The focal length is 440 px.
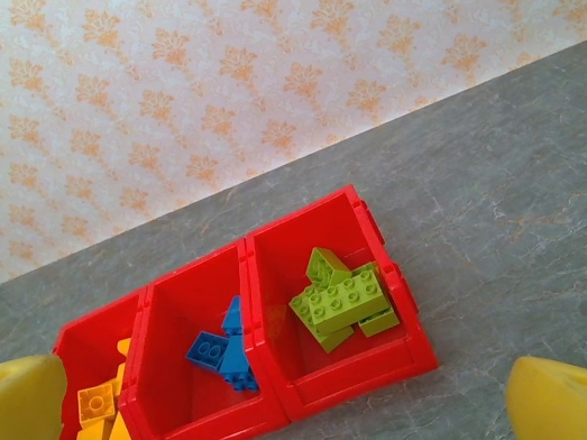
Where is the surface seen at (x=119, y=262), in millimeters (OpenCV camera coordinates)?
(-280, 68, 702)

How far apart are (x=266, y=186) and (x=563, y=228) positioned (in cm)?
39.5

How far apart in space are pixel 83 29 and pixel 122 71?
7.0 centimetres

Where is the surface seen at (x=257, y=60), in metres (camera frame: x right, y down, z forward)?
(-0.050, -0.222, 0.604)

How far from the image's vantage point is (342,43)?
0.588 metres

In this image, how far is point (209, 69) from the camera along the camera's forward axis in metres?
0.613

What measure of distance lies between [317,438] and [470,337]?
14.6 cm

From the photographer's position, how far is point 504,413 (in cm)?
30.2

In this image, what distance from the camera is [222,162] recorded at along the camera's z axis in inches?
27.84

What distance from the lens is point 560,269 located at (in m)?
0.355

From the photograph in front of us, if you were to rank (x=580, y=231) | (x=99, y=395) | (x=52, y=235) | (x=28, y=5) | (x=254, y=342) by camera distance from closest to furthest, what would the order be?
(x=254, y=342)
(x=580, y=231)
(x=99, y=395)
(x=28, y=5)
(x=52, y=235)

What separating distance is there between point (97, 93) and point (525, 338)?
0.622m

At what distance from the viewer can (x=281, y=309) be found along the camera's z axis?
1.346 ft

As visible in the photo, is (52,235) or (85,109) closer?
(85,109)

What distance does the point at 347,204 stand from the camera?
43.2 centimetres

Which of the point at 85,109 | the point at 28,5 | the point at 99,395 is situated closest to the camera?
the point at 99,395

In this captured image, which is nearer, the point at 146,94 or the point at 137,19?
the point at 137,19

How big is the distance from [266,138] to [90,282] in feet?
1.202

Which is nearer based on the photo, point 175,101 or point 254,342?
point 254,342

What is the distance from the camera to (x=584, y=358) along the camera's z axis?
0.303 metres

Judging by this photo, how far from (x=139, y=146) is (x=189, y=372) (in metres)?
0.391

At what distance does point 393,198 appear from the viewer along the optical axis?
508 millimetres

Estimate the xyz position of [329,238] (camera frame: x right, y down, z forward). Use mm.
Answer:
(37, 19, 451)
